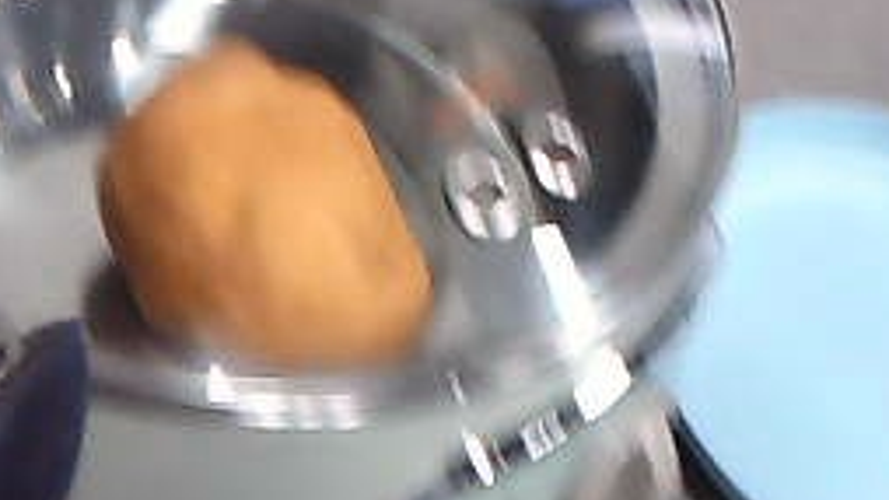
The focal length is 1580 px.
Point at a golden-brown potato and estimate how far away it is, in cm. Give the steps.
Location: (264, 204)
Edges: (129, 289), (383, 162)
Size in the image = sqrt((383 - 129)^2 + (289 - 162)^2) = 284 px
Actual size ≈ 6.6 cm
Distance = focal length * actual size / size in the image = 1580 * 6.6 / 284 = 36.7 cm
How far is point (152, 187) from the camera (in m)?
0.369
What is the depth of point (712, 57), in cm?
41.1
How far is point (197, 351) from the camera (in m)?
0.363
